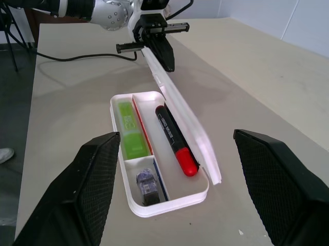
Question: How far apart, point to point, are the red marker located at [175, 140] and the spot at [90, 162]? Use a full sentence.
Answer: A string stretched from the red marker located at [175, 140] to the spot at [90, 162] would measure 19.7 centimeters.

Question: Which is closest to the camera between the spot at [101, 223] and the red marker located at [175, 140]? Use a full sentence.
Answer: Measured from the camera, the closer of the spot at [101, 223] and the red marker located at [175, 140] is the spot at [101, 223].

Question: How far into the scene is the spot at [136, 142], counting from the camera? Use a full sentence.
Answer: Along the camera's viewing axis, the spot at [136, 142] is 25.8 centimeters out.

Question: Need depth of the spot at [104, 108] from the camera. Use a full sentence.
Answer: Looking through the camera, the spot at [104, 108] is about 32.6 centimeters away.

